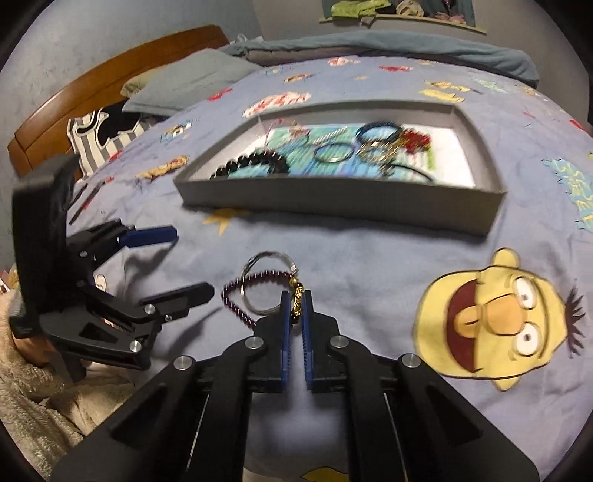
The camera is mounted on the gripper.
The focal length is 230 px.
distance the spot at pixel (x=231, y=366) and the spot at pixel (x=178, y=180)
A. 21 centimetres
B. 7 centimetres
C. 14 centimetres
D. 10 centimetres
A.

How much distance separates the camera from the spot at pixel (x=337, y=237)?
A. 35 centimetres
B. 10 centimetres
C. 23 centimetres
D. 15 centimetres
D.

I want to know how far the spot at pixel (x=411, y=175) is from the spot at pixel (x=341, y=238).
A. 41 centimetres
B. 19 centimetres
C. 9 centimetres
C.

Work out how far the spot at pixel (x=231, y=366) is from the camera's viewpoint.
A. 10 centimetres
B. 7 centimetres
B.

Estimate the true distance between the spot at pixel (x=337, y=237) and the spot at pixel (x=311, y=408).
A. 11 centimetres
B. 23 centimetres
A.

